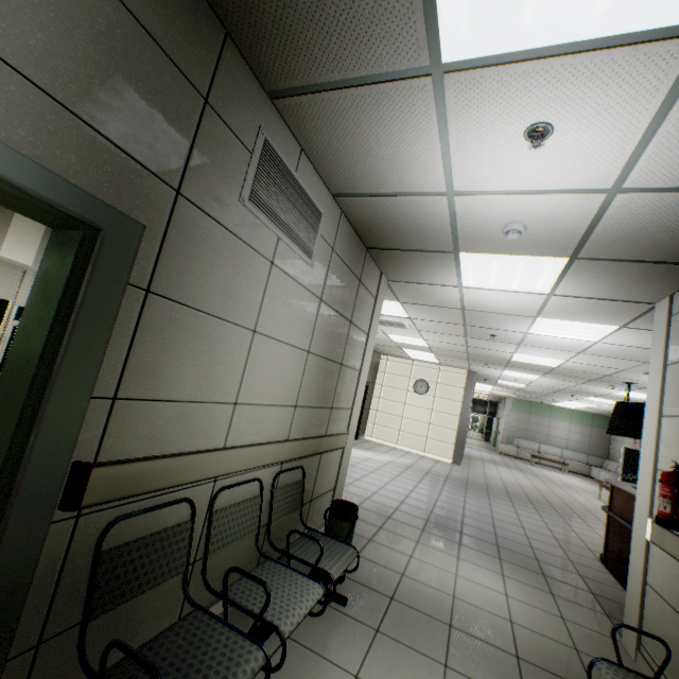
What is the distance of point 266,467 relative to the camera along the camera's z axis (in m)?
2.67

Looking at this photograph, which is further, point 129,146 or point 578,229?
point 578,229

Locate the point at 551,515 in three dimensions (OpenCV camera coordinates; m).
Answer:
(4.66, 3.87, 7.48)

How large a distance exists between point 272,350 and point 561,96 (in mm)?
2176

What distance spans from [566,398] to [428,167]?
15040mm

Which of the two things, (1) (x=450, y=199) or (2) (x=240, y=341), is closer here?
(2) (x=240, y=341)

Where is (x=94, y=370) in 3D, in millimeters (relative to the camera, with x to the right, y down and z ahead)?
(-967, 124, 1343)

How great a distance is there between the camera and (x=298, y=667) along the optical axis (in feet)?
6.80

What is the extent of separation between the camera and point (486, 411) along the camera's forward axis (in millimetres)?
27375

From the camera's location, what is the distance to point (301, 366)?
9.64 ft

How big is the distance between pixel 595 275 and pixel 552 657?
3.29m

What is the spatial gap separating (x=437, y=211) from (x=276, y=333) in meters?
1.66

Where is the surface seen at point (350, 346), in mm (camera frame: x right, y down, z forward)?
(129, 80, 3924)

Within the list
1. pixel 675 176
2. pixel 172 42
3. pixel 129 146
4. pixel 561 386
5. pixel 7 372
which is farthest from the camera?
pixel 561 386

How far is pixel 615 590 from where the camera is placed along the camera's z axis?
427 centimetres

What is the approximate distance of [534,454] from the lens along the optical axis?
57.1 ft

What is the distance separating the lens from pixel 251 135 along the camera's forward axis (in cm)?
197

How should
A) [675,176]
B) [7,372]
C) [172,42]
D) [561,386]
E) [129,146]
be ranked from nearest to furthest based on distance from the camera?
1. [7,372]
2. [129,146]
3. [172,42]
4. [675,176]
5. [561,386]

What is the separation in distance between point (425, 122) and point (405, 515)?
206 inches

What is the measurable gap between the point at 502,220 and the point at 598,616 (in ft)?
13.6

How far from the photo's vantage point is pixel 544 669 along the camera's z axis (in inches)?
100

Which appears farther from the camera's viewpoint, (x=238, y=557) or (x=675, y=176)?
(x=238, y=557)

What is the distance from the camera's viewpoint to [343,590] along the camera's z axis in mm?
2965
